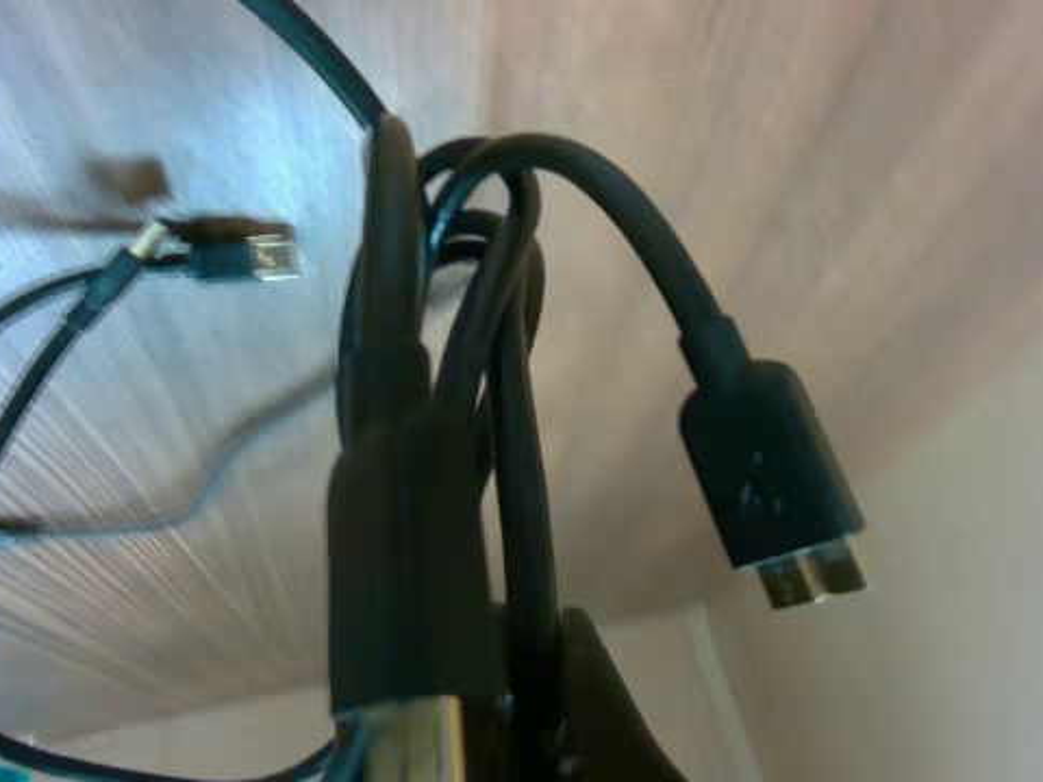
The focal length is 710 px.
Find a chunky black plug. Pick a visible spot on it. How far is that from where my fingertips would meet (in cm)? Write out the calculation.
Where the fingertips would meet: pixel (531, 642), depth ≈ 9.5 cm
Chunky black plug: pixel (785, 511), depth ≈ 8.1 cm
Forward = object depth − fingertip depth = 8.1 − 9.5 = -1.4 cm
Right of the fingertips ≈ 2.9 cm
Down from the fingertips ≈ -2.0 cm
Total distance = √(forward² + right² + down²) = √((-1.4)² + 2.9² + (-2.0)²) = 3.8 cm
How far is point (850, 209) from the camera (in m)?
0.283
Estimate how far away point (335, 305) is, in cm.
26.3
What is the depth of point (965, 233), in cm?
31.8
